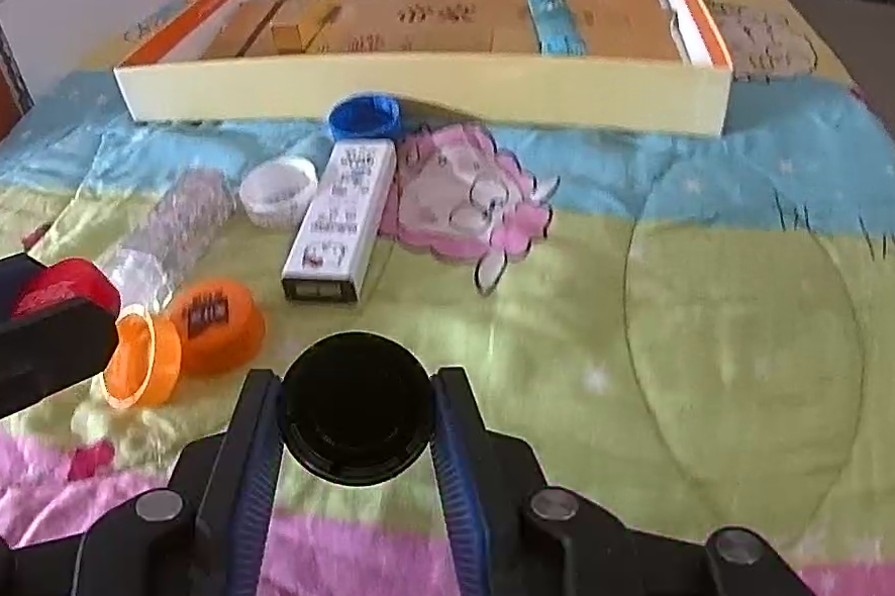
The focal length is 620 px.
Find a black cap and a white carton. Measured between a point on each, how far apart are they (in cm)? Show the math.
Black cap: at (357, 410), depth ≈ 11.5 cm
White carton: at (338, 223), depth ≈ 21.4 cm
Gap across the image ≈ 3.7 cm
Depth gap = 21.4 − 11.5 = 9.9 cm
Distance = √(gap across the image² + depth gap²) = √(3.7² + 9.9²) = 10.6 cm
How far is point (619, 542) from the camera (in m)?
0.069
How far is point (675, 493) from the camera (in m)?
0.129
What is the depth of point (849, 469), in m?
0.118
